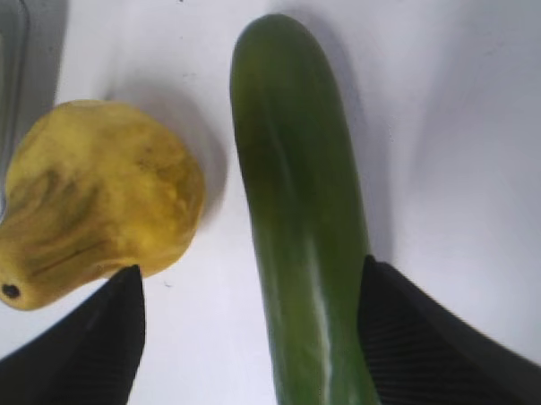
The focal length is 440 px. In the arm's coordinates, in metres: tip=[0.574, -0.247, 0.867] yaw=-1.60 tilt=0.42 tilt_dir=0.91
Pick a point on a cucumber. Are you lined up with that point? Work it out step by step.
Cucumber: at (299, 224)
Spot straight below the gripper: (281, 257)
Error right in the picture ≈ 0.006 m
Error up in the picture ≈ 0.012 m
Picture right, in the arm's axes = (cos(yaw), sin(yaw)) = (cos(-1.60), sin(-1.60)) = (-0.029, -1.000)
Picture up, in the arm's axes = (-sin(yaw), cos(yaw)) = (1.000, -0.029)
Move = error right × picture right + error up × picture up = 0.006 × (-0.029, -1.000) + 0.012 × (1.000, -0.029) = (0.012, -0.006) m
Goal = tip + move = (0.574, -0.247) + (0.012, -0.006) = (0.586, -0.253) m
Distance to move = √(0.012² + (-0.006)²) = 0.013 m
Lined up (within 0.02 m)? 0.013 < 0.02, so yes
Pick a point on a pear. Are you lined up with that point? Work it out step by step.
Pear: at (103, 206)
Spot straight below the gripper: (281, 257)
Error right in the picture ≈ -0.056 m
Error up in the picture ≈ 0.017 m
Picture right, in the arm's axes = (cos(yaw), sin(yaw)) = (cos(-1.60), sin(-1.60)) = (-0.029, -1.000)
Picture up, in the arm's axes = (-sin(yaw), cos(yaw)) = (1.000, -0.029)
Move = error right × picture right + error up × picture up = -0.056 × (-0.029, -1.000) + 0.017 × (1.000, -0.029) = (0.019, 0.056) m
Goal = tip + move = (0.574, -0.247) + (0.019, 0.056) = (0.593, -0.191) m
Distance to move = √(0.019² + 0.056²) = 0.059 m
Lined up (within 0.02 m)? 0.059 ≥ 0.02, so no
